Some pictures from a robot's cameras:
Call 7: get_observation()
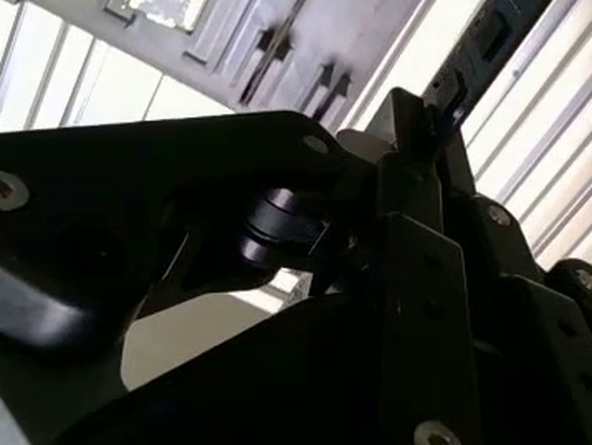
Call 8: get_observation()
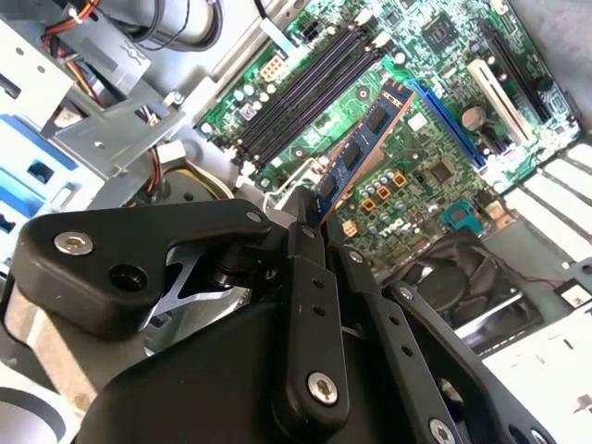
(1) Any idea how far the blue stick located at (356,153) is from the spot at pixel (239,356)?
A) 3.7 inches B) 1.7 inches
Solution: A
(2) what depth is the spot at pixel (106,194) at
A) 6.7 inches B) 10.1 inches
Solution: B
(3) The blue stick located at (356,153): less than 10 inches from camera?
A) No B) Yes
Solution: B
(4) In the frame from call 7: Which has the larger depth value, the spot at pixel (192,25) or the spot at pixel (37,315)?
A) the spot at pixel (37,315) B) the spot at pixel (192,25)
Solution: B
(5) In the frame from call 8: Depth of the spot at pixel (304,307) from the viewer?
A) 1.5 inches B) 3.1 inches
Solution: B
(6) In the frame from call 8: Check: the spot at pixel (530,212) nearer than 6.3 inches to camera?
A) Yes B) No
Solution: B
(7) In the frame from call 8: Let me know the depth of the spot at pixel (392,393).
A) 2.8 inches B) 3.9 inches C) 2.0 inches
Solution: A
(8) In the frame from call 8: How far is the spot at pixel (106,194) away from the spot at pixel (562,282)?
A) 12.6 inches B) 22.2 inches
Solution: A
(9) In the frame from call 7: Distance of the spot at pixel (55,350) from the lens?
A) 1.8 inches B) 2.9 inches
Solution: B
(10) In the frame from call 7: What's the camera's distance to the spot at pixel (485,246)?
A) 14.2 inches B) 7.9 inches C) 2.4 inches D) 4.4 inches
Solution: D
